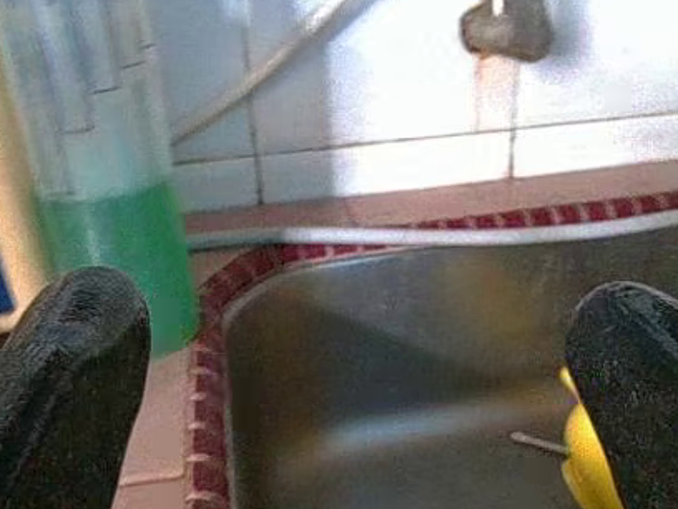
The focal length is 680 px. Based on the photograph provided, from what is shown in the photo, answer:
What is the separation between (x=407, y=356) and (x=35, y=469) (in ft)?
1.27

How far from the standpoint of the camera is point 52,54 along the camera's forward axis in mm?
241

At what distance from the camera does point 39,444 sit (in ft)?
0.21

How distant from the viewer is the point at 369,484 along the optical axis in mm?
420

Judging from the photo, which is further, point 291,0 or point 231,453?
point 291,0

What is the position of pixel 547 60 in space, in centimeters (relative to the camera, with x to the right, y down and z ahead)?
(14.6, -13.6, 47.6)

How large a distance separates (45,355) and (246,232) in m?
0.34

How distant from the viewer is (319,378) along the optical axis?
0.42 m

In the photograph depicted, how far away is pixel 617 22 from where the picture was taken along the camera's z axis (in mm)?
475

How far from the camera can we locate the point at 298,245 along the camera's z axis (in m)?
0.41

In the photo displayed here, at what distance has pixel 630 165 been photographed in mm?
513

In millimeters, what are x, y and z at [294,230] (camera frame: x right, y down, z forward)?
(-27, -14, 408)

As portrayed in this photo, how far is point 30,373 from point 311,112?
40.4 centimetres

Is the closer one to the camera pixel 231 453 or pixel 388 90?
pixel 231 453

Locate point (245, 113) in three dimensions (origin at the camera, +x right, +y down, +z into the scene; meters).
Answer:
(-0.063, -0.094, 0.449)

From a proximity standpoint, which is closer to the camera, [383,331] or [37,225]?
[37,225]

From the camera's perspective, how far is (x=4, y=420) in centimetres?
6.3

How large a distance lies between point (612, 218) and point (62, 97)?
0.34 metres

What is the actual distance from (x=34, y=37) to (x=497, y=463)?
35.7 cm

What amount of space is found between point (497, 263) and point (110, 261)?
245mm

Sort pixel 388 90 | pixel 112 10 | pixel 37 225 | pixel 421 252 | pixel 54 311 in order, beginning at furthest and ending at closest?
pixel 388 90 > pixel 421 252 > pixel 37 225 > pixel 112 10 > pixel 54 311

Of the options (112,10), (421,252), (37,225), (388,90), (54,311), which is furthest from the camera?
(388,90)

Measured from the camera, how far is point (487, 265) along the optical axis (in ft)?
1.39
